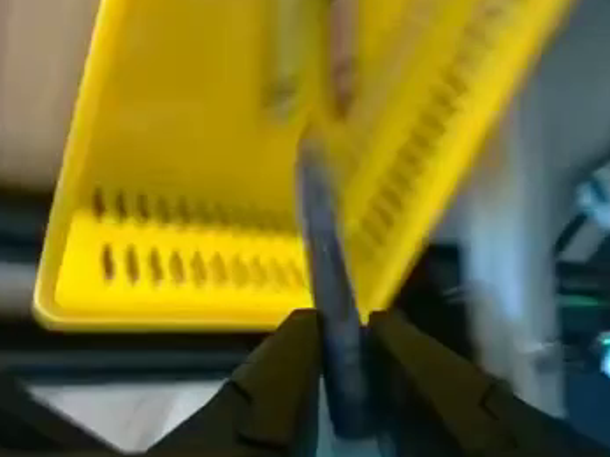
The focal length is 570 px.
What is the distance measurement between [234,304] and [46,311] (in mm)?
55

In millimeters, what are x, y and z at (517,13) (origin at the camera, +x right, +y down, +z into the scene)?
(57, -58, 154)

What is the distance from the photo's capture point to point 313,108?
0.659 feet

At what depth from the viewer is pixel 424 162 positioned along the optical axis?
17.7 centimetres

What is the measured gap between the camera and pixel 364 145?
19.9cm

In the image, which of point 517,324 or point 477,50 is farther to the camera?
point 517,324

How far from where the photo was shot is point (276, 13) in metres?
0.18

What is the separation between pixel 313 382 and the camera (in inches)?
3.06

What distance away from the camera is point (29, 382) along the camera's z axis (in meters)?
0.20

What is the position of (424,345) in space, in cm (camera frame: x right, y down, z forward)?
(1.9, 1.8, 8.9)

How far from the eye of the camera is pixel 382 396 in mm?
93

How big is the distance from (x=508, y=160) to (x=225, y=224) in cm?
10.1

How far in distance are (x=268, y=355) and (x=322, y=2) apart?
13.3 cm

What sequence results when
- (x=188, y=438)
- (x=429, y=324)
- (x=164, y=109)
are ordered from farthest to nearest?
(x=429, y=324) > (x=164, y=109) > (x=188, y=438)

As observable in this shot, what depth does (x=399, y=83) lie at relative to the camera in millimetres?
187

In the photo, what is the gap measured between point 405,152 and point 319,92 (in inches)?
1.50

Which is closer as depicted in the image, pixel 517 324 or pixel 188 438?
pixel 188 438
